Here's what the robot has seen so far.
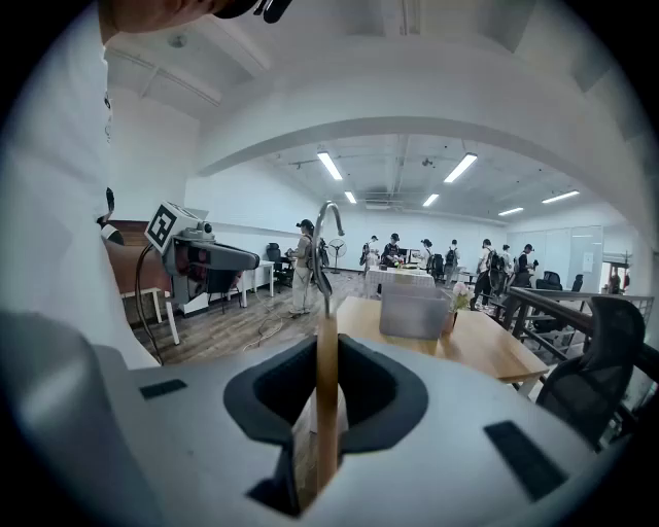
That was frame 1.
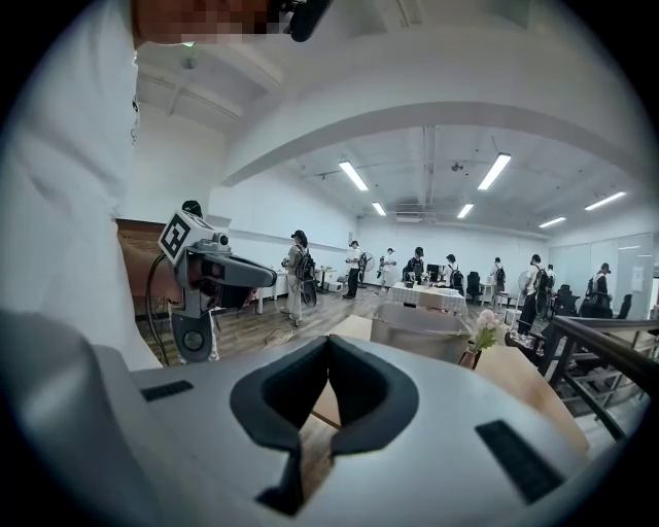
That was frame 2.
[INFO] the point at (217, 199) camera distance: 1.94 meters.
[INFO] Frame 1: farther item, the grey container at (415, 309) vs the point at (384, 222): The point at (384, 222).
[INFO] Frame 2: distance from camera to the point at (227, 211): 2.12 meters.
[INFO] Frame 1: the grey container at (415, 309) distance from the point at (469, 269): 6.62 meters.
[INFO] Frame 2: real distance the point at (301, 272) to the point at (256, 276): 2.22 meters.
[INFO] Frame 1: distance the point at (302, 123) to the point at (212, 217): 1.98 meters.
